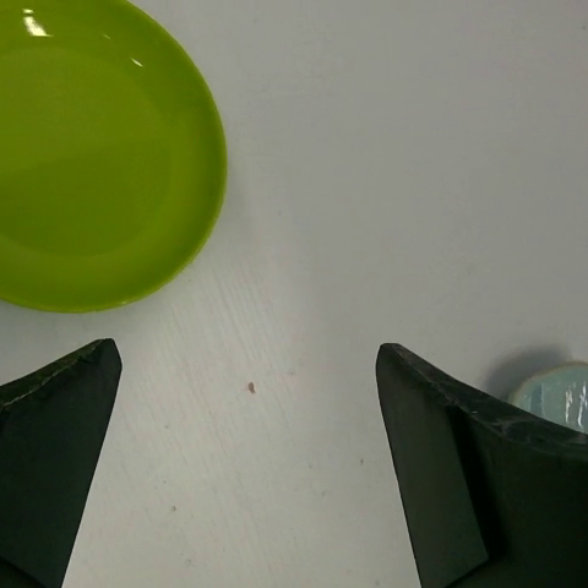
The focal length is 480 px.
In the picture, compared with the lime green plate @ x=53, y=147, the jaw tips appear lower.
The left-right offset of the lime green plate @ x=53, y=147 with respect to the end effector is 9.4 cm to the left.
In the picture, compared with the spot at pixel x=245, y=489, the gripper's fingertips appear higher.
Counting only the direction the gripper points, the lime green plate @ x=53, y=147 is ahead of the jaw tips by 11.4 cm.
